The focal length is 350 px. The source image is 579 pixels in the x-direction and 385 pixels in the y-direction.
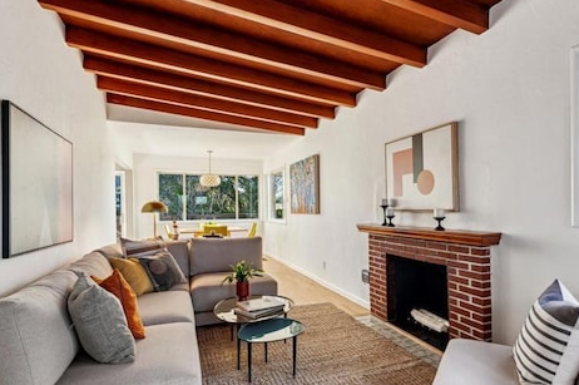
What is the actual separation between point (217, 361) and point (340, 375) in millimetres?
962

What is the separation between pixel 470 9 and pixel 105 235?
15.4ft

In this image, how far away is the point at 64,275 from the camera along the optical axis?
2.15 m

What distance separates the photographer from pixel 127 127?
579 centimetres

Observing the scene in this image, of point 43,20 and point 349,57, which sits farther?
point 349,57

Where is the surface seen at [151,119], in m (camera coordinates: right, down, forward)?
(-2.00, -1.06, 5.30)

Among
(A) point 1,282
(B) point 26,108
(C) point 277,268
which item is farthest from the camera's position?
(C) point 277,268

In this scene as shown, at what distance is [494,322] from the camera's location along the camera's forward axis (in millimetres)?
2379

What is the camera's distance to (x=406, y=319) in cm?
343

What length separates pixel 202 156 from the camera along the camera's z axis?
885 cm

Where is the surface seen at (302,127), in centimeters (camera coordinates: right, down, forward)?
(23, -105, 568)

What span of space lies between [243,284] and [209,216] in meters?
6.31

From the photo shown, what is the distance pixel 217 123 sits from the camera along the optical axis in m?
5.54

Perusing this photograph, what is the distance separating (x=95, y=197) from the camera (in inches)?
159

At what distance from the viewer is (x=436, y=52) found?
2.96m

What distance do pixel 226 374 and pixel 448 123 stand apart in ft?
8.40

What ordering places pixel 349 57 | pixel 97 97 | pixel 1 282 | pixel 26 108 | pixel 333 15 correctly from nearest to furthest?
pixel 1 282 → pixel 26 108 → pixel 333 15 → pixel 349 57 → pixel 97 97

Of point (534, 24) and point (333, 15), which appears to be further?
point (333, 15)

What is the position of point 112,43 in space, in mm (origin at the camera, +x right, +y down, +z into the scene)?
(-1534, -1298, 3205)

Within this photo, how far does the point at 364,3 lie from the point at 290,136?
12.6 ft

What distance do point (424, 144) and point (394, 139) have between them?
0.48 metres

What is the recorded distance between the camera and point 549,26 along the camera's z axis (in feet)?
6.68

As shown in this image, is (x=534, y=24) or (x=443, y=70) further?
(x=443, y=70)
